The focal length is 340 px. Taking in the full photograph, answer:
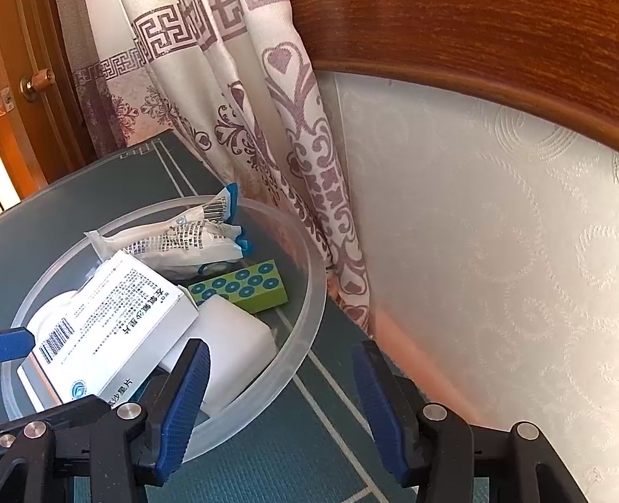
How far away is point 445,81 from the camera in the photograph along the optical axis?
0.275ft

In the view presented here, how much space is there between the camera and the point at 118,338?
135 millimetres

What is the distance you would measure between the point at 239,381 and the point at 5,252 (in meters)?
0.446

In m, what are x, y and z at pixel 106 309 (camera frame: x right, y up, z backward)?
(-0.103, -0.030, -0.146)

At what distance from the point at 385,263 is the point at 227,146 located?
0.705 ft

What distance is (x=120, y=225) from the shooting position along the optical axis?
0.846ft

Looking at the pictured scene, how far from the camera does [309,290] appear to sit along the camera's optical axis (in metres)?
0.170

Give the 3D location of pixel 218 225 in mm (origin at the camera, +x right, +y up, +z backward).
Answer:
(-63, 19, -226)

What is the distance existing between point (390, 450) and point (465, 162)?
9.4 centimetres

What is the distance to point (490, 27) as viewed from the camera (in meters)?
0.061

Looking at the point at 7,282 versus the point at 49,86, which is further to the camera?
the point at 49,86

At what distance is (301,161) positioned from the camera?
0.161 meters

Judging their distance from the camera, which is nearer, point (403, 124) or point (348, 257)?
point (403, 124)

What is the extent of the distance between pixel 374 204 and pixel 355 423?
0.110 metres

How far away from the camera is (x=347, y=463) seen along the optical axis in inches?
5.03

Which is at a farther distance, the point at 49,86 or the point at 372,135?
the point at 49,86

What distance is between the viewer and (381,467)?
0.124m
